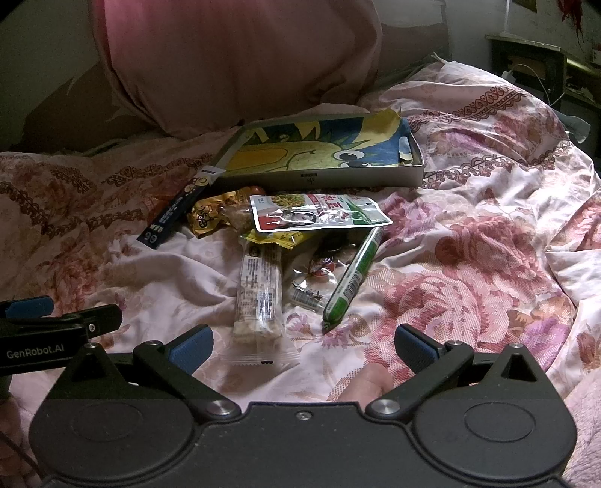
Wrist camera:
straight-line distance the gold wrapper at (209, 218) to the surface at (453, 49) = 104.4 cm
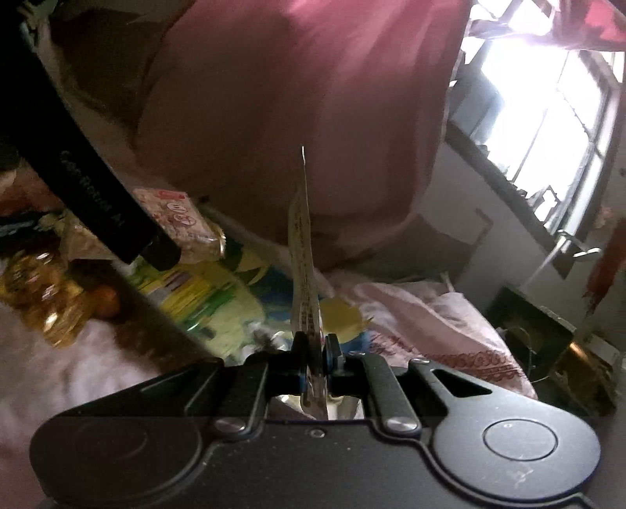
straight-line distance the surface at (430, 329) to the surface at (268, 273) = 29.9 cm
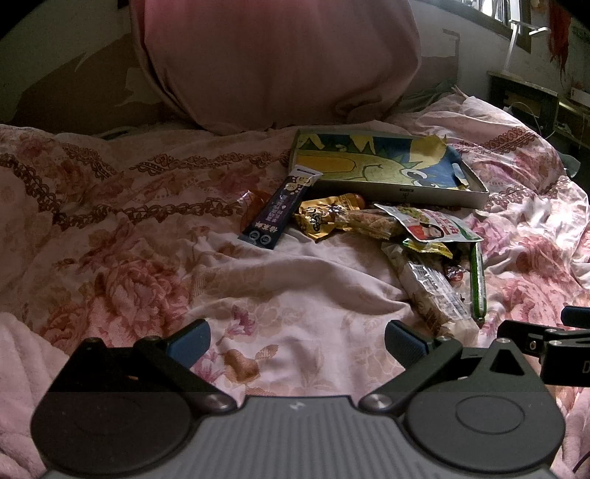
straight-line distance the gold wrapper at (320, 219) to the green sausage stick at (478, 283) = 21.9 cm
